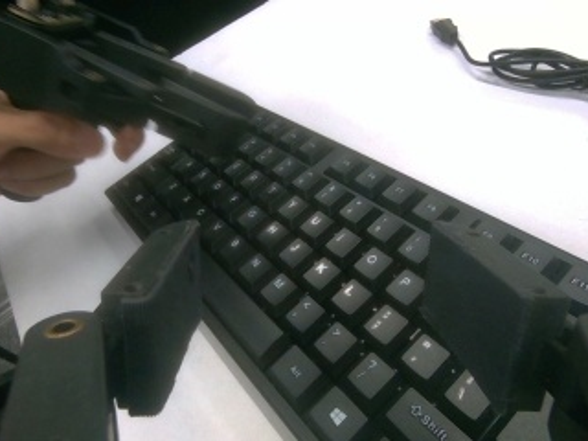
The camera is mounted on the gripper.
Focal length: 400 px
Q: How far from the camera would you say pixel (107, 234) is?
1) 27.2 centimeters
2) 72.6 centimeters
3) 44.4 centimeters
A: 1)
Q: Check whether pixel (581, 61) lies at a greater depth than pixel (563, 261).
1) No
2) Yes
A: 2)
Q: How far away does pixel (550, 355) sit from the point where this was shot?
1) 3.8 centimeters
2) 23.0 centimeters
3) 12.6 centimeters
4) 6.9 centimeters
A: 4)
Q: Under 10 centimeters from the camera, pixel (405, 190)?
1) Yes
2) No
A: 2)
Q: how far pixel (4, 335) from pixel (550, 355)
1) 496.0 centimeters
2) 130.8 centimeters
3) 254.7 centimeters
A: 2)
Q: Say the depth of pixel (4, 335).
1) 104.0 centimeters
2) 469.3 centimeters
3) 221.0 centimeters
4) 49.0 centimeters
A: 1)
Q: Find the distance between pixel (410, 61) and the camera.
1) 32.5 centimeters
2) 9.5 centimeters
3) 5.2 centimeters
4) 17.6 centimeters
A: 1)
